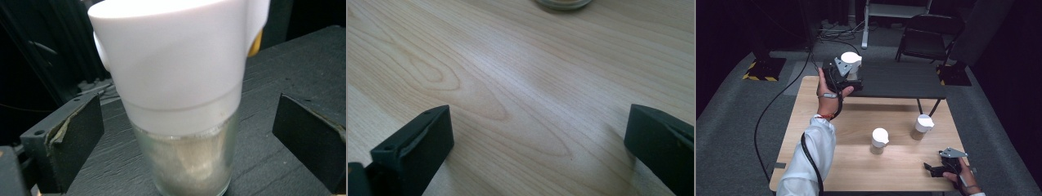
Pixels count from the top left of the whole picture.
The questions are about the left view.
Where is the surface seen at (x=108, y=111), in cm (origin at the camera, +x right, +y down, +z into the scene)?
(-11.4, 2.3, 30.9)

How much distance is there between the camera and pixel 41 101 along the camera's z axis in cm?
137.8

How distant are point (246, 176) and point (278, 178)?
1.18 inches

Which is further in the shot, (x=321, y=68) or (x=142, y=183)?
(x=321, y=68)

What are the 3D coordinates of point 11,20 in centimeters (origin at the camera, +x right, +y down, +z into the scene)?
(-114.6, -54.7, 124.7)

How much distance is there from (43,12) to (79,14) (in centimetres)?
31.3

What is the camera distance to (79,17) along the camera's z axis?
1867 mm

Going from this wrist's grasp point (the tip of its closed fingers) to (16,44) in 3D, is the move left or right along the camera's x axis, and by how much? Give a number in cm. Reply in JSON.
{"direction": "left", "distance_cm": 115.5}

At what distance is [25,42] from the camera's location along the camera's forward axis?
52.32 inches

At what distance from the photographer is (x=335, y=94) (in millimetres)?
252

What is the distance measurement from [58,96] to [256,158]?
5.719 ft

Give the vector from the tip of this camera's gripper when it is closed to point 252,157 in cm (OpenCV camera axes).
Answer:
(8.0, 6.0, 8.5)

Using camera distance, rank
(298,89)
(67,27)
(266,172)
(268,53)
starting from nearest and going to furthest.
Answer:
(266,172), (298,89), (268,53), (67,27)

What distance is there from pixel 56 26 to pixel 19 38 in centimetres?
57.1

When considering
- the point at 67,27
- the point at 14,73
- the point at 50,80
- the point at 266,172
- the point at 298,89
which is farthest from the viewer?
the point at 67,27

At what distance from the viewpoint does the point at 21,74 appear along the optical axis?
1248 millimetres

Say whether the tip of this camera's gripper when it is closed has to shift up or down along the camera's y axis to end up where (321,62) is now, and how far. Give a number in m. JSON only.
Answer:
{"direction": "up", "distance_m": 0.073}

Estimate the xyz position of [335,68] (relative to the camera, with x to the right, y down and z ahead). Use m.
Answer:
(0.279, -0.050, 0.302)

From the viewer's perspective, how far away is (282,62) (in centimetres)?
34.3

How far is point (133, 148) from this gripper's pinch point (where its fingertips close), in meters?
0.153

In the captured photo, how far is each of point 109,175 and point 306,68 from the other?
36.2 cm

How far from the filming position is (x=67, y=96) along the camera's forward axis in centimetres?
168.3

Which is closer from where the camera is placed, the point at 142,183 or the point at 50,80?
the point at 142,183

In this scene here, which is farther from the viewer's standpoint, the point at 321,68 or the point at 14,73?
the point at 14,73

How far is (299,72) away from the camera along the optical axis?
31.1 centimetres

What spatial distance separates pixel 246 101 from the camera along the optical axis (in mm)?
272

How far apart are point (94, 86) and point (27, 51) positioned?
0.706m
